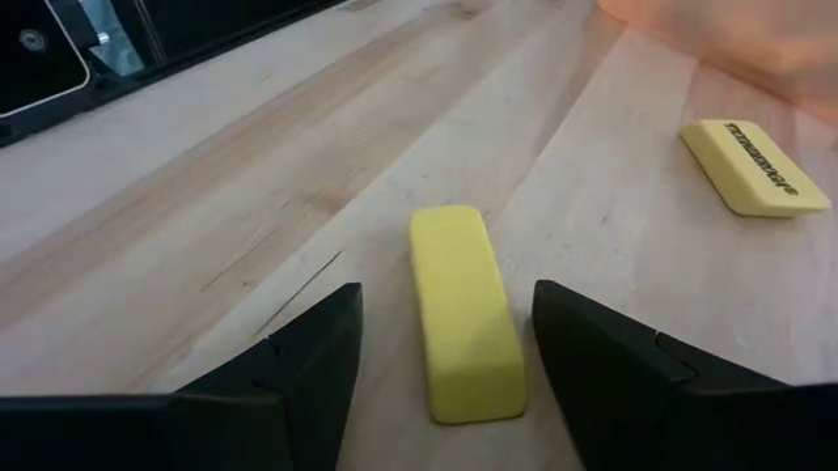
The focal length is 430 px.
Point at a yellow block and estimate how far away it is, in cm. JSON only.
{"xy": [473, 344], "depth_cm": 9.2}
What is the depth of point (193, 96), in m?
0.199
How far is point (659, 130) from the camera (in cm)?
17.6
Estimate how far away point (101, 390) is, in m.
0.095
